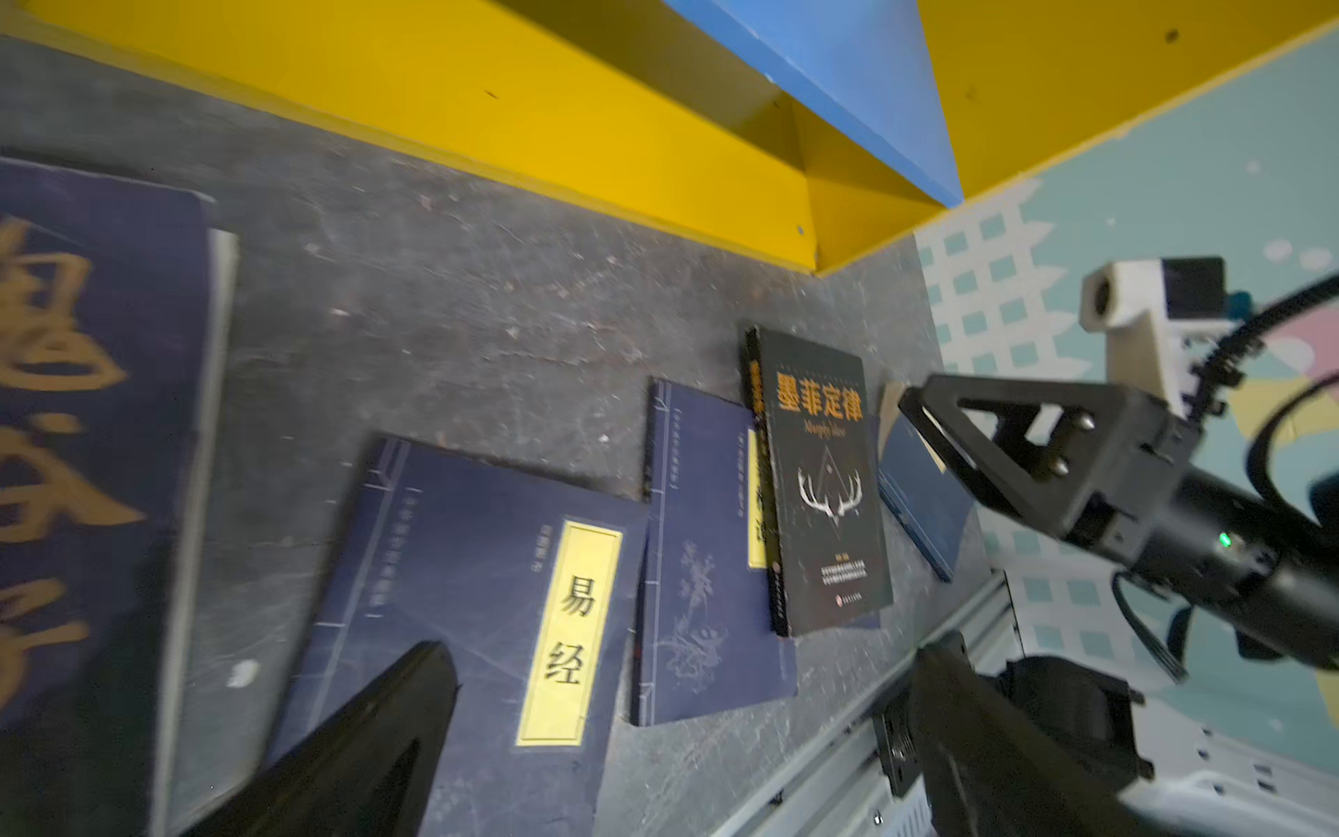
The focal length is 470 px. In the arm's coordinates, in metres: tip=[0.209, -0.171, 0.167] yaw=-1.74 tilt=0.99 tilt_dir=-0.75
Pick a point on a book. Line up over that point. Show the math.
Book: pixel (806, 381)
Going straight down, the gripper lands at: (455, 616)
Gap right in the picture ≈ 0.250 m
Gap up in the picture ≈ 0.153 m
Picture right, in the arm's axes = (cos(yaw), sin(yaw)) = (cos(-1.74), sin(-1.74)) = (-0.168, -0.986)
Picture up, in the arm's axes = (-sin(yaw), cos(yaw)) = (0.986, -0.168)
Move = gap right * picture right + gap up * picture up = 0.250 * (-0.168, -0.986) + 0.153 * (0.986, -0.168) = (0.109, -0.272) m
Target = tip + move = (0.209, -0.171) + (0.109, -0.272) = (0.318, -0.443) m
Length of the move = sqrt(0.109^2 + (-0.272)^2) = 0.293 m
Lined up before moving (within 0.02 m)? 0.293 >= 0.02, so no
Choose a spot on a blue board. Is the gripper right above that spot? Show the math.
Blue board: pixel (844, 54)
Going straight down, the gripper lands at: (455, 616)
Gap right in the picture ≈ 0.134 m
Gap up in the picture ≈ 0.280 m
Picture right, in the arm's axes = (cos(yaw), sin(yaw)) = (cos(-1.74), sin(-1.74)) = (-0.168, -0.986)
Picture up, in the arm's axes = (-sin(yaw), cos(yaw)) = (0.986, -0.168)
Move = gap right * picture right + gap up * picture up = 0.134 * (-0.168, -0.986) + 0.280 * (0.986, -0.168) = (0.254, -0.179) m
Target = tip + move = (0.209, -0.171) + (0.254, -0.179) = (0.463, -0.350) m
Length of the move = sqrt(0.254^2 + (-0.179)^2) = 0.311 m
Lined up (within 0.02 m)? 0.311 >= 0.02, so no
